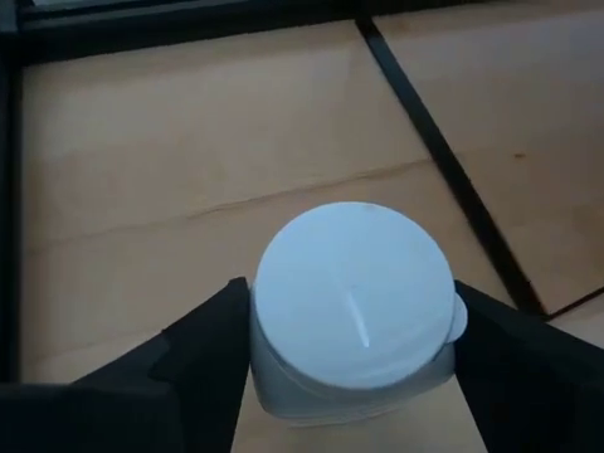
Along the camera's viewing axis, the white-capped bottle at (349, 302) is 0.078 meters out.
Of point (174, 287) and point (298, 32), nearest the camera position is point (174, 287).
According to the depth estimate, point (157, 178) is 0.168 meters from the camera.
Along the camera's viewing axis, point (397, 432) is 0.131 meters out.
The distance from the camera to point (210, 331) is 0.076 meters.
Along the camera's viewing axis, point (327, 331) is 0.075 meters out.
